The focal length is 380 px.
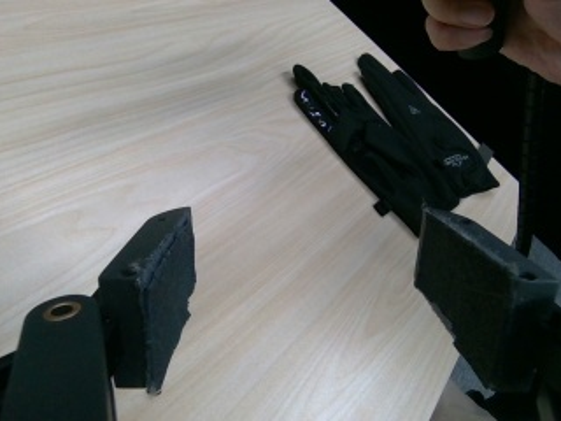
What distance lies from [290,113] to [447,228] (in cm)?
30.5

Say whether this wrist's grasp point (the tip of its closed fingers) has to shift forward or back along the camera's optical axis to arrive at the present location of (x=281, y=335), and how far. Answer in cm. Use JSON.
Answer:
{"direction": "forward", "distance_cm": 13.9}

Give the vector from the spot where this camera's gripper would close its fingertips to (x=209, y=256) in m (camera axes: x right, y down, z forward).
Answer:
(-0.056, 0.024, 0.146)

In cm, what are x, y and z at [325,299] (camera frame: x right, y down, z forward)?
(3.3, 6.5, 28.2)

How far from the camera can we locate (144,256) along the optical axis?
0.072m

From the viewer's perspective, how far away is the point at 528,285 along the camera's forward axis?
0.223 feet

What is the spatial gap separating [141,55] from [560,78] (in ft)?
1.017

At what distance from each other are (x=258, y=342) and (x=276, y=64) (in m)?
0.296

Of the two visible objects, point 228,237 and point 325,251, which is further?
point 325,251

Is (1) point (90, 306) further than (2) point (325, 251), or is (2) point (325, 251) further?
(2) point (325, 251)

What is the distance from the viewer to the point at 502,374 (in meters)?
0.074

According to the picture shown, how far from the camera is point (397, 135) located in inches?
16.20

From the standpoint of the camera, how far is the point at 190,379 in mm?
215

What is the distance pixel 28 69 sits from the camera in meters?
0.275

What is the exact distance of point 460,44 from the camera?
21.6 centimetres

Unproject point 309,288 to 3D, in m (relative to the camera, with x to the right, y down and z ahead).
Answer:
(0.021, 0.057, 0.281)

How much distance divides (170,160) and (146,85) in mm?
79

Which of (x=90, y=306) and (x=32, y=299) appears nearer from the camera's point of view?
(x=90, y=306)

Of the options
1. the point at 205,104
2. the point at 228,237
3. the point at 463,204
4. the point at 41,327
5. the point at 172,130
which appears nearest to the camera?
the point at 41,327

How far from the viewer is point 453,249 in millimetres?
89

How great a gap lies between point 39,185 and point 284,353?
0.190m

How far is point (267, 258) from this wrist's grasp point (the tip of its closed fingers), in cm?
16.8

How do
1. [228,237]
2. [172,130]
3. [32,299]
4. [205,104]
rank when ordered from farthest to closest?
1. [205,104]
2. [172,130]
3. [228,237]
4. [32,299]

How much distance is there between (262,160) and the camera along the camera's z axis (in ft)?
1.076

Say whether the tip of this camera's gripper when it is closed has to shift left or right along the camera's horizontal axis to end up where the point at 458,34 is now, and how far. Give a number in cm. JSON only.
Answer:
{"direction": "right", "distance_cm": 9.2}

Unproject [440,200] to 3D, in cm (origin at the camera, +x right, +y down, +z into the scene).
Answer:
(16.0, -1.0, 38.2)

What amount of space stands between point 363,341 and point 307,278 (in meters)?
0.061
